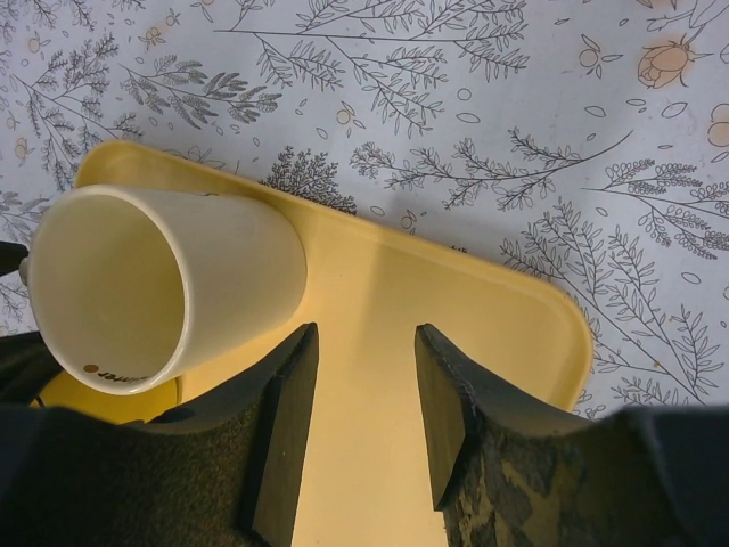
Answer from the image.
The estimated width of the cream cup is 8 cm.
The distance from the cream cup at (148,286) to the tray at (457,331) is 15 cm.
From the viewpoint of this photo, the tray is 22 cm away.
